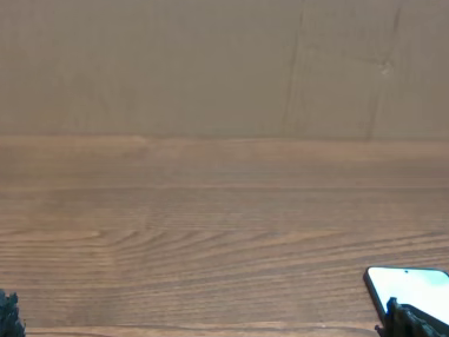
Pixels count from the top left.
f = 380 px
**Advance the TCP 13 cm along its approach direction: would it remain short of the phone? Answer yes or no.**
yes

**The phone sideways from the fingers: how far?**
18.7 cm right

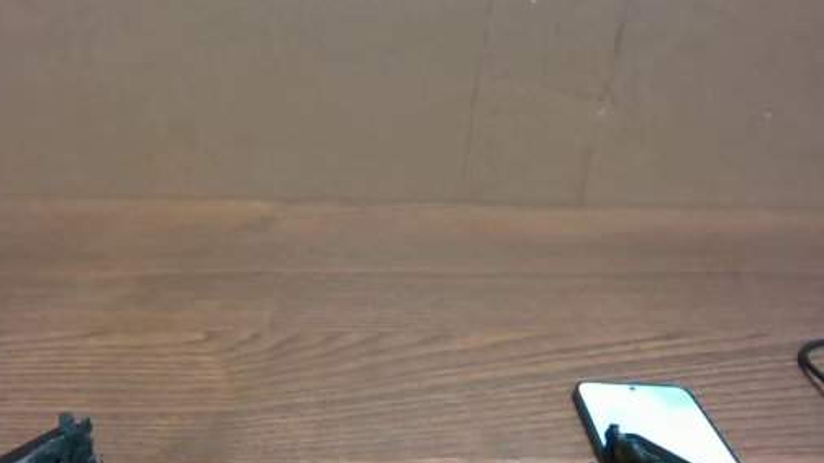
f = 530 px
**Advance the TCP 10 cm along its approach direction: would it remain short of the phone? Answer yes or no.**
yes

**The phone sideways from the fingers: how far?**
18.9 cm right

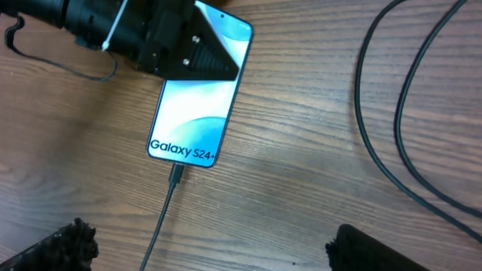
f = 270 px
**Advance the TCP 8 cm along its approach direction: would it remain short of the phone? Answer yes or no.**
yes

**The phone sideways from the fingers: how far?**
2.2 cm left

